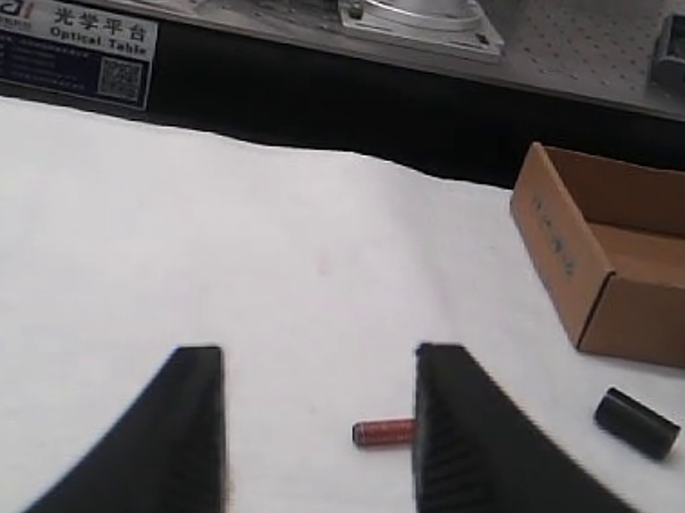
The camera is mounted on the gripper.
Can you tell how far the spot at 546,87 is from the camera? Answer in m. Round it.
0.65 m
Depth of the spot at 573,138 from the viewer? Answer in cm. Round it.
67 cm
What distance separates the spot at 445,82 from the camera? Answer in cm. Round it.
64 cm
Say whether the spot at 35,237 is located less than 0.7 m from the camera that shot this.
yes
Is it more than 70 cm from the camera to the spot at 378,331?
no
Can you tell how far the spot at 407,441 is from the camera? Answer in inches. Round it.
15 in
